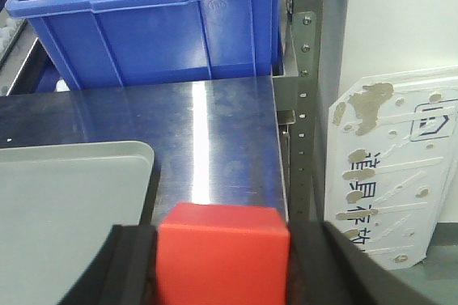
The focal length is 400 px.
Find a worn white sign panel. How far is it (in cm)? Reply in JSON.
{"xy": [398, 180], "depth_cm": 98.2}
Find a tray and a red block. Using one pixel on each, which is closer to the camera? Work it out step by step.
Tray: at (42, 220), depth ≈ 41.1 cm
Red block: at (222, 285), depth ≈ 10.1 cm
Compare the depths: 10.1 < 41.1
Closer to the camera: red block
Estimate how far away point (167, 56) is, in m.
0.553
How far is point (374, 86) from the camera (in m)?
0.814
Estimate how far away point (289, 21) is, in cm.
67.9
